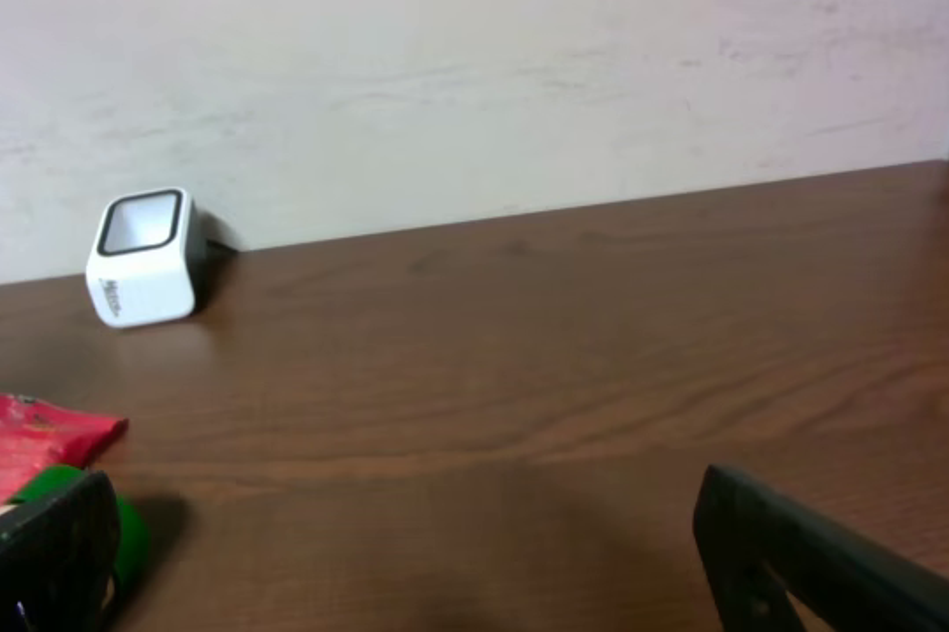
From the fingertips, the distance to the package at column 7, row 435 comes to 343 mm.
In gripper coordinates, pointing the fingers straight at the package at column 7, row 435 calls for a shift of 237 mm left and 138 mm down.
